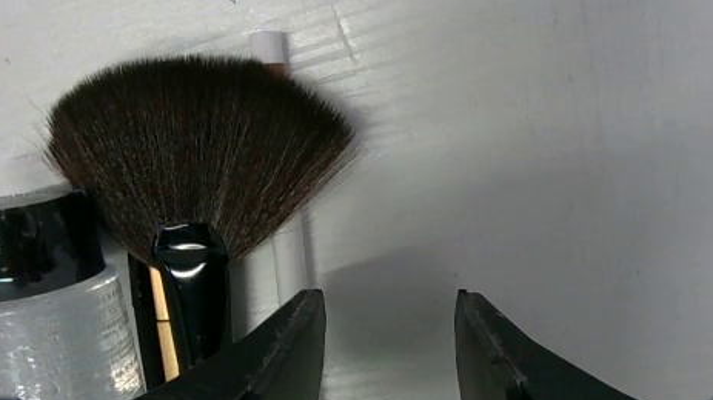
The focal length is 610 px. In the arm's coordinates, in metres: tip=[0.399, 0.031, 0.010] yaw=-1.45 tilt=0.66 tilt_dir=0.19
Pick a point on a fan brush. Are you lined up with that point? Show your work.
Fan brush: pixel (200, 145)
Spot straight below the gripper: (389, 293)
Offset right in the image ≈ -0.043 m
Offset up in the image ≈ 0.039 m
Image right, in the arm's axes = (cos(yaw), sin(yaw)) = (cos(-1.45), sin(-1.45)) = (0.121, -0.993)
Image up, in the arm's axes = (-sin(yaw), cos(yaw)) = (0.993, 0.121)
Move = offset right * image right + offset up * image up = -0.043 * (0.121, -0.993) + 0.039 * (0.993, 0.121) = (0.034, 0.047) m
Target = tip + move = (0.399, 0.031) + (0.034, 0.047) = (0.433, 0.078) m
Distance to move = sqrt(0.034^2 + 0.047^2) = 0.058 m
Lined up (within 0.02 m)? 0.058 >= 0.02, so no
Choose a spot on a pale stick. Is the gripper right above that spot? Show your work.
Pale stick: pixel (293, 253)
Spot straight below the gripper: (389, 293)
Offset right in the image ≈ -0.024 m
Offset up in the image ≈ 0.011 m
Image right, in the arm's axes = (cos(yaw), sin(yaw)) = (cos(-1.45), sin(-1.45)) = (0.121, -0.993)
Image up, in the arm's axes = (-sin(yaw), cos(yaw)) = (0.993, 0.121)
Move = offset right * image right + offset up * image up = -0.024 * (0.121, -0.993) + 0.011 * (0.993, 0.121) = (0.008, 0.025) m
Target = tip + move = (0.399, 0.031) + (0.008, 0.025) = (0.407, 0.056) m
Distance to move = sqrt(0.008^2 + 0.025^2) = 0.026 m
Lined up (within 0.02 m)? 0.026 >= 0.02, so no
